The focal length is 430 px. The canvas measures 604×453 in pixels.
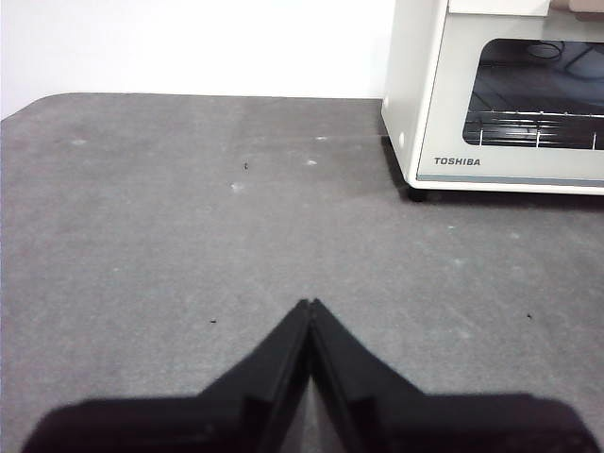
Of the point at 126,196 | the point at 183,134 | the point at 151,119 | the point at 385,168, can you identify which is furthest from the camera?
the point at 151,119

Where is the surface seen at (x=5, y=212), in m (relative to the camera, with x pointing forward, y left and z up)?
(0.390, 0.275, 0.013)

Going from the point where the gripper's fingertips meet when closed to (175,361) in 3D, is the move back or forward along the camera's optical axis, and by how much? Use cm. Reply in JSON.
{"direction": "forward", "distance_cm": 13.6}

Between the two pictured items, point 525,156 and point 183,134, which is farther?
point 183,134

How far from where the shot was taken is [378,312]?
11.74 inches

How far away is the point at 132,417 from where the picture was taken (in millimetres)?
54

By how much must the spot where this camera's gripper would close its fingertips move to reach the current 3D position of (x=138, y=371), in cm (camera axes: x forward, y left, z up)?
(13.0, 10.1, -5.5)

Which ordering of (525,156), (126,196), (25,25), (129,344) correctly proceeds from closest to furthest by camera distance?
(129,344) < (525,156) < (126,196) < (25,25)

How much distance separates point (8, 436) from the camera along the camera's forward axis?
21.6 cm

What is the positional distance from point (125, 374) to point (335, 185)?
0.911ft

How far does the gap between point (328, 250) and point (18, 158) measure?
0.380 metres

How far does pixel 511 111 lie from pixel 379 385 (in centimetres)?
34.4

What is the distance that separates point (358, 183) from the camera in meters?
0.459

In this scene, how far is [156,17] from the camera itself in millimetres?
651

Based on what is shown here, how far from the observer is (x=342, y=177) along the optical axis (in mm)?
471

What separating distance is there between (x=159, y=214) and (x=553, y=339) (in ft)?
1.083

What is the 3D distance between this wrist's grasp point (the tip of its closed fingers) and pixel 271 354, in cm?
3.0

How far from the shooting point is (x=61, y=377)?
24.7 cm

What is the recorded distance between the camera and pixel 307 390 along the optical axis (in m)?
0.118

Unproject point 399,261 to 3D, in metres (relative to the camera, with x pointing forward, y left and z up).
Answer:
(0.347, -0.073, -0.028)

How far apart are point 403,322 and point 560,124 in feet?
0.738

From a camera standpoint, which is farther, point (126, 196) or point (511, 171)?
point (126, 196)

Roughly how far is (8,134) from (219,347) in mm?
467

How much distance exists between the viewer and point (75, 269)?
32.6 cm

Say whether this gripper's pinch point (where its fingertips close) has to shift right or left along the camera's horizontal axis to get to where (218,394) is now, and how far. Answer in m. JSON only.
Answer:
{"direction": "left", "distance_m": 0.017}

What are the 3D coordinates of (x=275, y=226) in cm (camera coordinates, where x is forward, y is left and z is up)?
(38.5, 3.1, 0.0)

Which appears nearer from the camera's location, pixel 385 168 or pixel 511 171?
pixel 511 171
